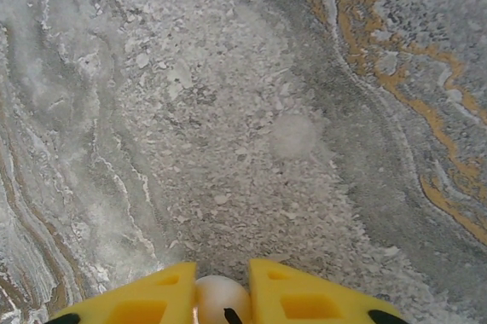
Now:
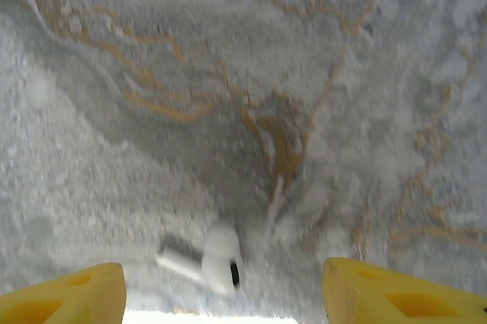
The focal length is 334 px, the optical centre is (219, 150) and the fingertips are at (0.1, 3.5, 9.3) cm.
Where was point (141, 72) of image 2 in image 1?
[463, 165]
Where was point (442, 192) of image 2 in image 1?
out of view
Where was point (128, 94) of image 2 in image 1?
[429, 187]
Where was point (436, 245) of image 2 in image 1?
out of view
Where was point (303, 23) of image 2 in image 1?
out of view
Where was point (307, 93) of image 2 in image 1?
out of view
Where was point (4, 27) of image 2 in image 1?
[273, 29]
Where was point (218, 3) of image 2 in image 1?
out of view
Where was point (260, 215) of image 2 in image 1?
out of view
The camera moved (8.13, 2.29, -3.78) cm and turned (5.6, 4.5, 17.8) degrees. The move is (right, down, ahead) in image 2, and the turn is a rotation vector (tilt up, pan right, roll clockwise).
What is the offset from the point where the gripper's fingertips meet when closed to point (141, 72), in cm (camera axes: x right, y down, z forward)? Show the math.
Same point in image 1: (463, 165)
Lens distortion: small
With the camera's turn undone = (463, 165) rotated by (-5.6, -4.5, -17.8) degrees = (423, 128)
Disparity in x = 423 - 141 = 282 px
Pixels from centre = 423 - 219 = 204 px
Depth = (focal length * move right - pixels from centre * move ahead) / disparity = (334 * 8.13 - 204 * (-3.78)) / 282 = (2715.42 - (-771.12)) / 282 = 3486.54 / 282 = 12.4 cm
Right of the camera = (x - centre x) * depth / focal length = (141 - 219) * 12.4 / 334 = -2.9 cm
Down from the camera = (y - centre y) * depth / focal length = (72 - 150) * 12.4 / 334 = -2.9 cm
From the fingertips = (right, down, depth) - fingertips = (-2.9, -2.9, 12.4) - (0.1, 3.5, 9.3) = (-3.0, -6.4, 3.1) cm
Between the fingers? no
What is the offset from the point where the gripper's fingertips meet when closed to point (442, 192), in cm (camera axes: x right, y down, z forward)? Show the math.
Same point in image 1: out of view, so can't triangulate
Depth: about 11.3 cm
Right of the camera = (x - centre x) * depth / focal length = (442 - 219) * 11.3 / 334 = 7.5 cm
Down from the camera = (y - centre y) * depth / focal length = (192 - 150) * 11.3 / 334 = 1.4 cm
From the fingertips = (right, down, depth) - fingertips = (7.5, 1.4, 11.3) - (0.1, 3.5, 9.3) = (7.4, -2.1, 2.0) cm
Between the fingers? no
